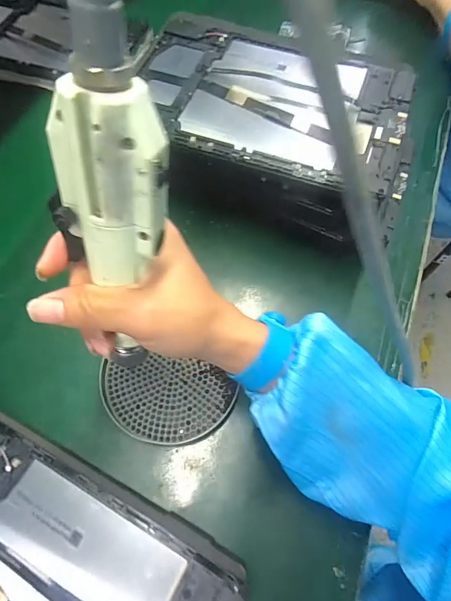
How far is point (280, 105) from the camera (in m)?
0.314
